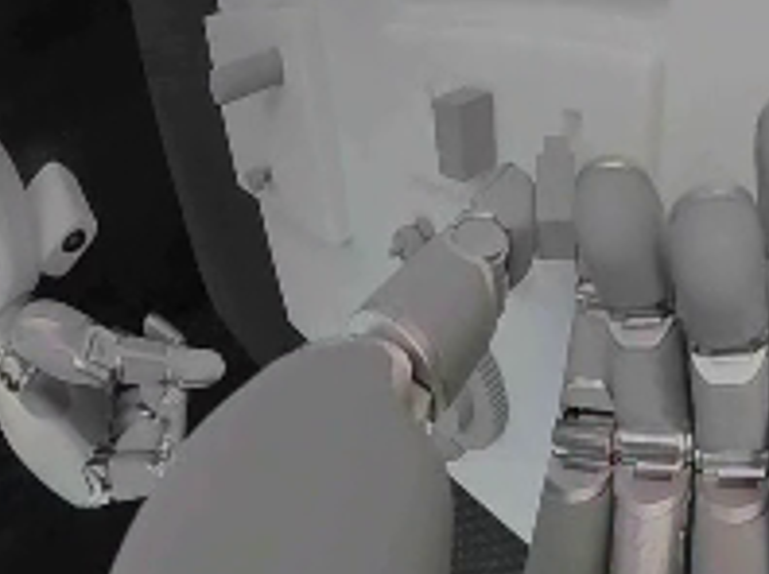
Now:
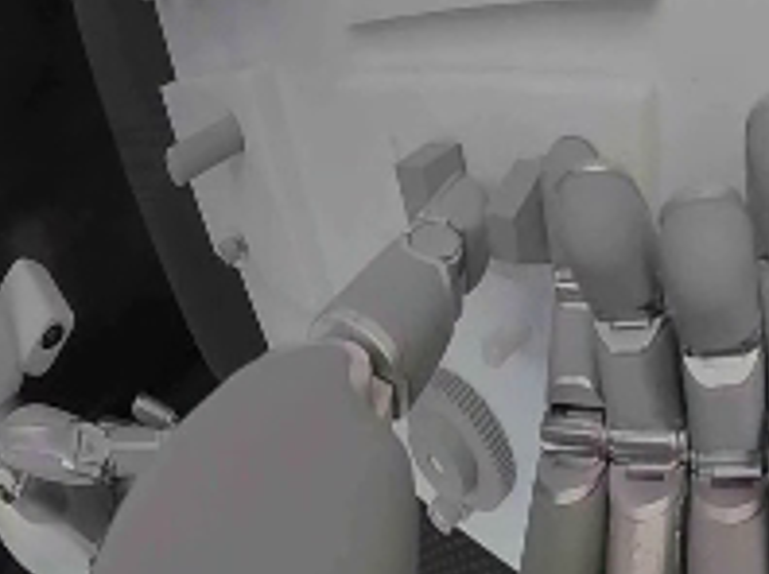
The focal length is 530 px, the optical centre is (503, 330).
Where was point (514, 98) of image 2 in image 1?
[541, 54]
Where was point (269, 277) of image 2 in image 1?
[291, 209]
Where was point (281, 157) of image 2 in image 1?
[318, 91]
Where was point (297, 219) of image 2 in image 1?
[325, 152]
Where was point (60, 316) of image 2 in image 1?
[83, 222]
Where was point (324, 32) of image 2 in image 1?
out of view
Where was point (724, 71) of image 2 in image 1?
[721, 50]
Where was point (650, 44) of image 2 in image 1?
[661, 21]
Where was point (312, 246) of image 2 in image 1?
[337, 180]
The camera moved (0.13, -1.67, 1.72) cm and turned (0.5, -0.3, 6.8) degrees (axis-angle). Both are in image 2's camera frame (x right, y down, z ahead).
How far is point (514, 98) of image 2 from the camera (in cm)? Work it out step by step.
In image 1: (541, 54)
Lens distortion: too large to triangulate
Depth ≈ 12.9 cm
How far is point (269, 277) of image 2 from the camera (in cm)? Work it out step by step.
In image 1: (291, 209)
Lens distortion: too large to triangulate
Depth ≈ 28.7 cm
